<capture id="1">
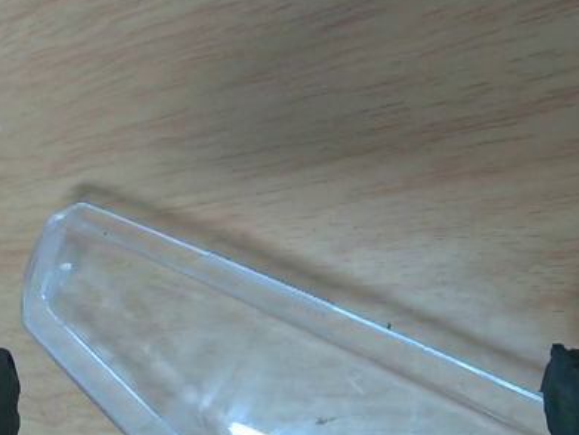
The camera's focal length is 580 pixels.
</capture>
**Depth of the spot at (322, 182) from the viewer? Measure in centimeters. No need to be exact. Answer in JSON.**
{"estimate_cm": 12}

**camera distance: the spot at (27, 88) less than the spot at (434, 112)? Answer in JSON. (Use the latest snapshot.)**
{"estimate": false}

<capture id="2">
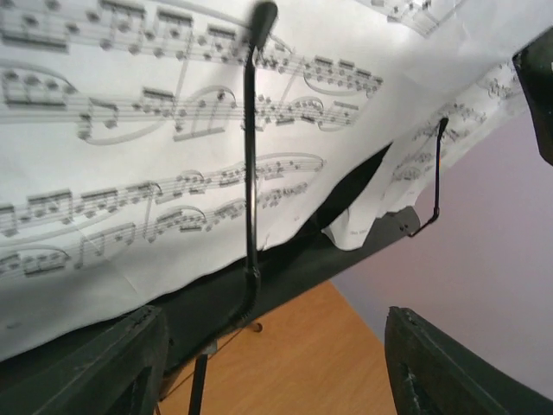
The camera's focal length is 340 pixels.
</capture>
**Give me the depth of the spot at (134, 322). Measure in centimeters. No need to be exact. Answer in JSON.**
{"estimate_cm": 8}

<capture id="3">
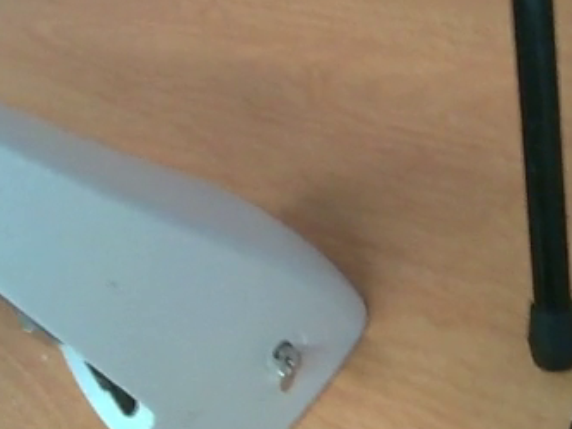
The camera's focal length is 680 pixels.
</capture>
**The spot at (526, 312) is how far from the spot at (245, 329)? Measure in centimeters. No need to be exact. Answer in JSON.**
{"estimate_cm": 11}

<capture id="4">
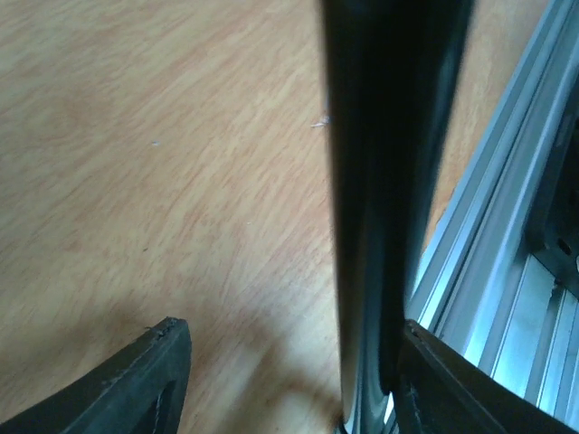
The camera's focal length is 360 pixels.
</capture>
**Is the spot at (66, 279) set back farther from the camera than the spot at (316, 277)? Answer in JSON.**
{"estimate": false}

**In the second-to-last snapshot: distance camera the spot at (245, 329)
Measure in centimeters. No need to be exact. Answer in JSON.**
{"estimate_cm": 25}

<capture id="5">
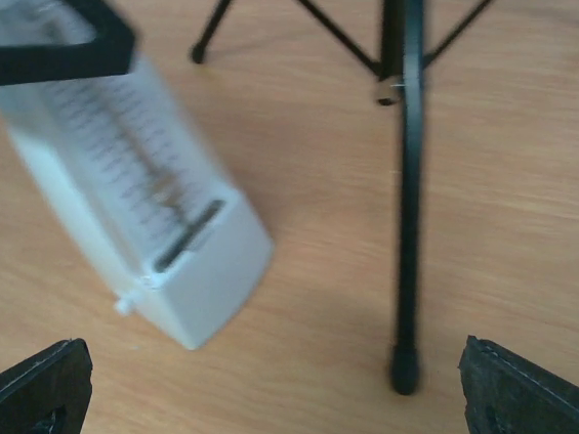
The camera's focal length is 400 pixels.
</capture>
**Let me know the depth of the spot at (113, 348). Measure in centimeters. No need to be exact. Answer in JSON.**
{"estimate_cm": 26}

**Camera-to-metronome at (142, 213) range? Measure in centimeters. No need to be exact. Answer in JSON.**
{"estimate_cm": 20}

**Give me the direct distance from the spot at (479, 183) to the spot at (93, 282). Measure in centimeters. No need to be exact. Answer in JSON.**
{"estimate_cm": 30}

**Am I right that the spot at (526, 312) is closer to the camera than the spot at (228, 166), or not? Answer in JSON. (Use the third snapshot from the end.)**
{"estimate": true}

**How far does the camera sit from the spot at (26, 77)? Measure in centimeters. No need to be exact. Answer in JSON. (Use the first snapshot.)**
{"estimate_cm": 15}

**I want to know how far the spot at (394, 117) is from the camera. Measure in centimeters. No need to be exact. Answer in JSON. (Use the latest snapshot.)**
{"estimate_cm": 36}

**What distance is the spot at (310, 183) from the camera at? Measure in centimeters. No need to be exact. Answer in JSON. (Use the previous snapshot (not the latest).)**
{"estimate_cm": 15}

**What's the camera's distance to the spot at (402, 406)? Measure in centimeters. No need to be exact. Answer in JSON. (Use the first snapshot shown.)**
{"estimate_cm": 13}

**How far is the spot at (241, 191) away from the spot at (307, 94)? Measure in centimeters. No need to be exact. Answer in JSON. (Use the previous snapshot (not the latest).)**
{"estimate_cm": 6}

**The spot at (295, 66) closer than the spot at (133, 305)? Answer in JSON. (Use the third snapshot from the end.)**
{"estimate": false}

